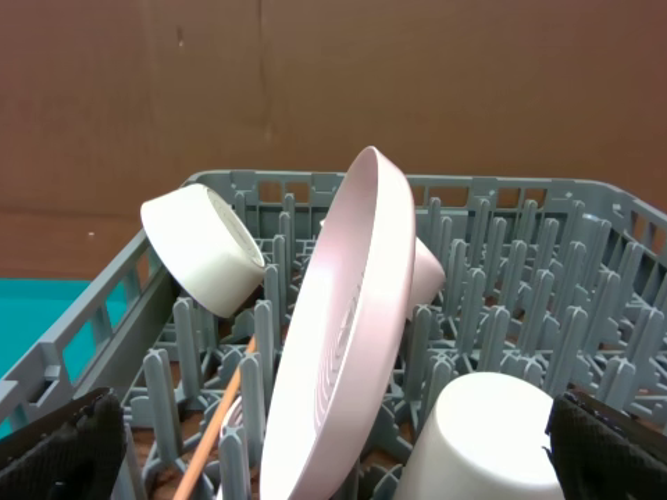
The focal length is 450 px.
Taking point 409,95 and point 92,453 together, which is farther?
point 409,95

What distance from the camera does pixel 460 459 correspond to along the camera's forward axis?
16.7 centimetres

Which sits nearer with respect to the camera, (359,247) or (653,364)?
(359,247)

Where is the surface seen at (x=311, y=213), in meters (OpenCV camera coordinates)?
(-0.025, -0.043, 0.533)

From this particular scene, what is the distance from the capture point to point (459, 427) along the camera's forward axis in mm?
176

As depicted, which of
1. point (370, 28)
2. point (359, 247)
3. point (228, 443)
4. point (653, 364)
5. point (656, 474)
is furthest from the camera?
point (370, 28)

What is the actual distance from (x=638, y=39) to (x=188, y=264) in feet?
1.771

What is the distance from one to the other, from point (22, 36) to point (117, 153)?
0.564 feet

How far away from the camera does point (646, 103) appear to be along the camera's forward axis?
52.7 cm

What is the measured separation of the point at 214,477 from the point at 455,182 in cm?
39.8

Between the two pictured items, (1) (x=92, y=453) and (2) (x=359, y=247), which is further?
(2) (x=359, y=247)

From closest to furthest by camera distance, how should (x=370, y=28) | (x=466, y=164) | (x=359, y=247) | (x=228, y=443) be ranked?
(x=228, y=443), (x=359, y=247), (x=370, y=28), (x=466, y=164)

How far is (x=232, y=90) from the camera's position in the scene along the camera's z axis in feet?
1.839

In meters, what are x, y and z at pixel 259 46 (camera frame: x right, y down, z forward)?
(-0.089, -0.243, 0.535)

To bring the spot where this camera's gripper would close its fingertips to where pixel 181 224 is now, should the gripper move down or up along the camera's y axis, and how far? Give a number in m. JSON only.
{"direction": "up", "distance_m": 0.053}

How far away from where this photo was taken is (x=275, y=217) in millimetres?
536

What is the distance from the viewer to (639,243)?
449 mm

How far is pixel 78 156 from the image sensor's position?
24.42 inches

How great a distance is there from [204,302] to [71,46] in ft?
1.410

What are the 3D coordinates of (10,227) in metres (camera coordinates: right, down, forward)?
(-0.446, -0.032, 0.620)

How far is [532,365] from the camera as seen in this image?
0.347 meters

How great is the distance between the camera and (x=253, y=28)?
1.730 ft

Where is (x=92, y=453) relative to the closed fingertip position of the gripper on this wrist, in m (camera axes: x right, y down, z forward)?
(-0.045, 0.003, -0.011)

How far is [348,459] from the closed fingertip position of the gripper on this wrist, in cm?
5.9

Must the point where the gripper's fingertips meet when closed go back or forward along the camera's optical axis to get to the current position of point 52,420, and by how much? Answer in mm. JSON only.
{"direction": "back", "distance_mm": 19}

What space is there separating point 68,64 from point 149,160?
0.148 meters

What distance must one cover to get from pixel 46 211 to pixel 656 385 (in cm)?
76.4
